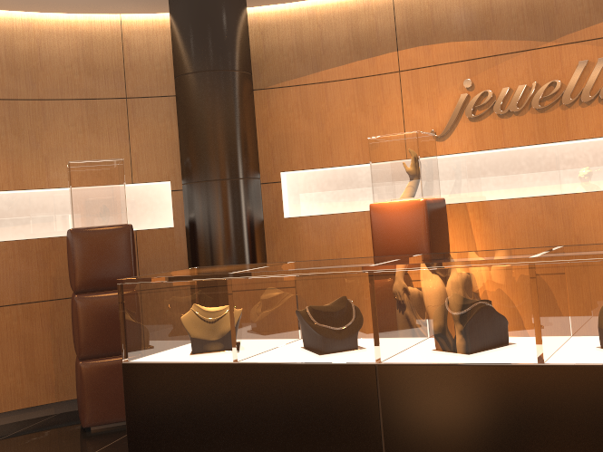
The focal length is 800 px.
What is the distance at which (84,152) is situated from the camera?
688cm

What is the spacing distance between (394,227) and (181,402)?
2746 mm

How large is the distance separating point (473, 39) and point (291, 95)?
5.44 ft

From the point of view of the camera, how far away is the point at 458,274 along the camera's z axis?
2925 mm

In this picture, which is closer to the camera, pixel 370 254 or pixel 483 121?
pixel 483 121

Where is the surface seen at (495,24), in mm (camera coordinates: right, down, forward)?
(1549, -1613, 6277)

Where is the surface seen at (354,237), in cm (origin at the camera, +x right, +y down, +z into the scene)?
(45, 10, 691)

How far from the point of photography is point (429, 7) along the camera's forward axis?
21.4ft

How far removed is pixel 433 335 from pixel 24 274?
458cm

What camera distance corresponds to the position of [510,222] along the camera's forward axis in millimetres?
6302

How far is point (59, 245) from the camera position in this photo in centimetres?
679

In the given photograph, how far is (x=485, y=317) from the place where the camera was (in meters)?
2.89

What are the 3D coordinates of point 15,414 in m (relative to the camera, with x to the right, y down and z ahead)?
(-2.28, 1.50, 6.65)

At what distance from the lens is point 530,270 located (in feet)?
9.18

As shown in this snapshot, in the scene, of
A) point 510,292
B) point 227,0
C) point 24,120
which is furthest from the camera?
point 24,120

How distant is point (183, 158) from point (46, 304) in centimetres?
173

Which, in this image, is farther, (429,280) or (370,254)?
(370,254)

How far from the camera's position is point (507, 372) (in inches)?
112

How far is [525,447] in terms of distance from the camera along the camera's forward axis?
2834mm

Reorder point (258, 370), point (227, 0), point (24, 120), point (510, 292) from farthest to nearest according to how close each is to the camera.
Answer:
point (24, 120)
point (227, 0)
point (258, 370)
point (510, 292)

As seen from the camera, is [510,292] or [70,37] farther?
[70,37]

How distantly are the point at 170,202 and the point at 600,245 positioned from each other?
15.1 feet

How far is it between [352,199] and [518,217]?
1433mm
